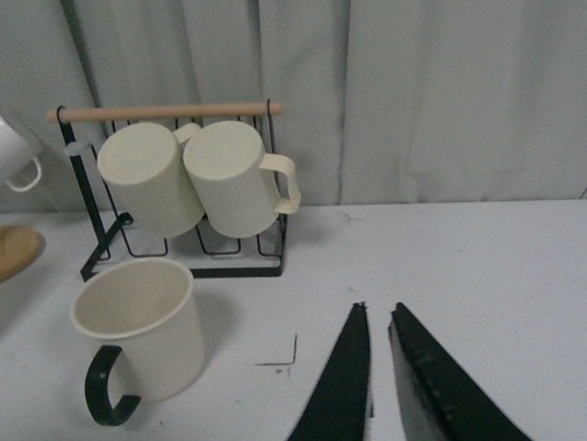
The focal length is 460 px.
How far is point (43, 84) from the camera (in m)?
0.522
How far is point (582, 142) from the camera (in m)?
0.569
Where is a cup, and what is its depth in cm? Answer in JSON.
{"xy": [133, 312], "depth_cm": 41.6}
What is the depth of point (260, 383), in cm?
39.5
